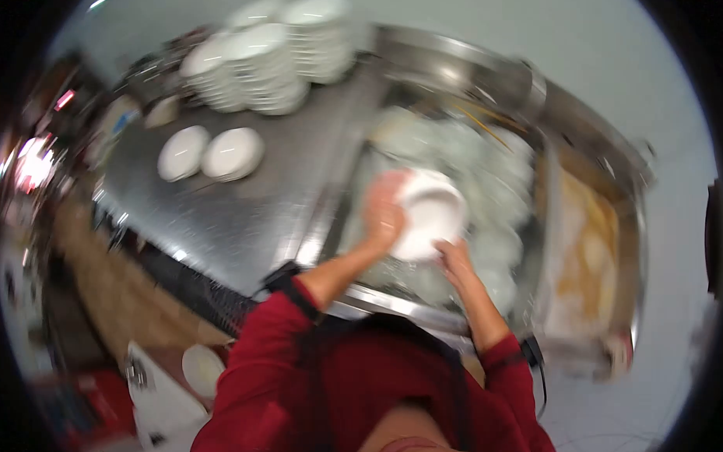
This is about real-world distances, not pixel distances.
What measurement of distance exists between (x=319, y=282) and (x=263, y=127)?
56.4cm

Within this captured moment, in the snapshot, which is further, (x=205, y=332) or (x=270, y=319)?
(x=205, y=332)

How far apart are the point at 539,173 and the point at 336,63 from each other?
658mm

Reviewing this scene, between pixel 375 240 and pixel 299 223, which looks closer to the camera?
pixel 375 240

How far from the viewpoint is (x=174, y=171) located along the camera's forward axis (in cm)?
54.3

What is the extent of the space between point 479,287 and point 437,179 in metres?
0.217

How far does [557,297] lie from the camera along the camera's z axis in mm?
492

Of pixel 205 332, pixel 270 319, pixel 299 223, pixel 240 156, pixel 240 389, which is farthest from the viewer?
pixel 205 332

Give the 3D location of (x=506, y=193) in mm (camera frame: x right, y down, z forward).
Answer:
(384, -91, 550)

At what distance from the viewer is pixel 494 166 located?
575 mm

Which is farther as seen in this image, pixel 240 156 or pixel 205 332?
pixel 205 332

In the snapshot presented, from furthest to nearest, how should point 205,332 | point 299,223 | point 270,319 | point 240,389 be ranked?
point 205,332 → point 299,223 → point 270,319 → point 240,389

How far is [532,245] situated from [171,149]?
1.089m

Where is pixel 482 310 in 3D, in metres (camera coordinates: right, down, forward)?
(0.223, 0.153, 0.379)

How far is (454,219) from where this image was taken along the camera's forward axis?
1.533ft

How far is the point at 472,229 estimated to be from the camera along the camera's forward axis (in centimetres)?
57.8

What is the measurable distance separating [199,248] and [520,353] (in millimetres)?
835

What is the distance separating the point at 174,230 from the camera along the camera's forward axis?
24.03 inches

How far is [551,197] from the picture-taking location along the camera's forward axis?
0.488 metres

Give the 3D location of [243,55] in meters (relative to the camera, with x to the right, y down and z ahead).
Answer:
(-0.290, -0.431, 0.428)

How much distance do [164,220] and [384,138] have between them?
769mm

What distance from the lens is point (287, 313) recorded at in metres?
0.304

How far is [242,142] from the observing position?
56.7 cm
